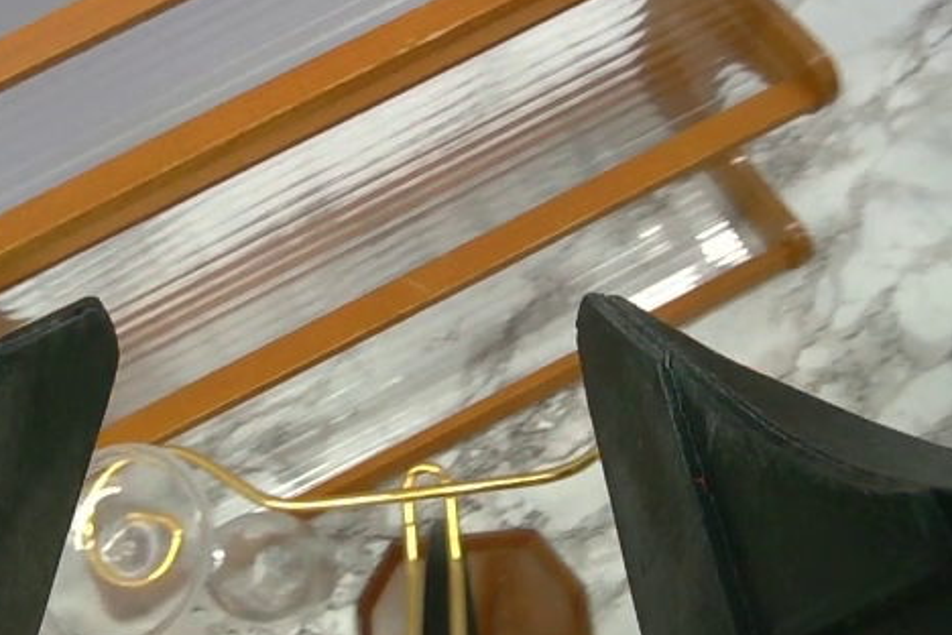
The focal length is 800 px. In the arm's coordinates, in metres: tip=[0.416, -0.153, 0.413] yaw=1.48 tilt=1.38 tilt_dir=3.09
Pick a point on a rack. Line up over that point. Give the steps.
Rack: pixel (424, 1)
Where the gripper would land: (481, 541)
Error right in the image ≈ 0.006 m, after correcting for the viewing angle (in raw pixels, the point is left of the landing spot)
Error up in the image ≈ 0.178 m
Image right, in the arm's axes = (cos(yaw), sin(yaw)) = (cos(1.48), sin(1.48)) = (0.091, 0.996)
Image up, in the arm's axes = (-sin(yaw), cos(yaw)) = (-0.996, 0.091)
Move = error right × image right + error up × image up = 0.006 × (0.091, 0.996) + 0.178 × (-0.996, 0.091) = (-0.177, 0.022) m
Target = tip + move = (0.416, -0.153) + (-0.177, 0.022) = (0.239, -0.131) m
Distance to move = √((-0.177)² + 0.022²) = 0.178 m
Lined up already (within 0.02 m)? 0.178 ≥ 0.02, so no
